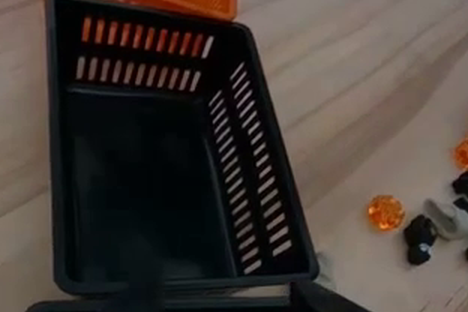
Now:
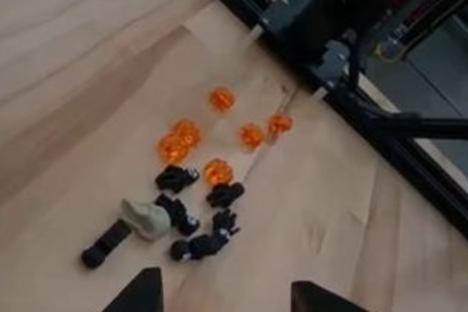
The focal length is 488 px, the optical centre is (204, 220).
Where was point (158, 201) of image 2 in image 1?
[458, 204]
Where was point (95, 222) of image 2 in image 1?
[401, 217]
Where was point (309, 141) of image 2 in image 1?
out of view
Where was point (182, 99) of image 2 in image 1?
out of view
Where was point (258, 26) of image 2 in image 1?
out of view
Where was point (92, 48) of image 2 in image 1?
[394, 55]
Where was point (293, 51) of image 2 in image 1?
out of view
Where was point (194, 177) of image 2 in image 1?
out of view
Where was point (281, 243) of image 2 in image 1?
out of view
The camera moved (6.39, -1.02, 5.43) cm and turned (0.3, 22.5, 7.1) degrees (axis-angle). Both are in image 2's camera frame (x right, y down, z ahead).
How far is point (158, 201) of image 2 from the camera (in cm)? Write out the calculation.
In image 1: (458, 204)
Lens distortion: small
Corrected for the turn = (458, 204) rotated by (-0.3, -22.5, -7.1) degrees = (244, 191)
Shift in x = 244 − 158 = 86 px
Pixels from centre = 244 − 204 = 40 px
Depth = (focal length × move right − pixels from centre × move ahead) / shift = (488 × 6.39 − 40 × 5.43) / 86 = (3118.32 − 217.2) / 86 = 2901.12 / 86 = 33.7 cm
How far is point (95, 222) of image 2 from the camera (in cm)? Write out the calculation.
In image 1: (401, 217)
Lens distortion: small
Corrected for the turn = (401, 217) rotated by (-0.3, -22.5, -7.1) degrees = (198, 209)
Shift in x = 198 − 95 = 103 px
Pixels from centre = 198 − 204 = -6 px
Depth = (focal length × move right − pixels from centre × move ahead) / shift = (488 × 6.39 − (-6) × 5.43) / 103 = (3118.32 − (-32.58)) / 103 = 3150.9 / 103 = 30.6 cm
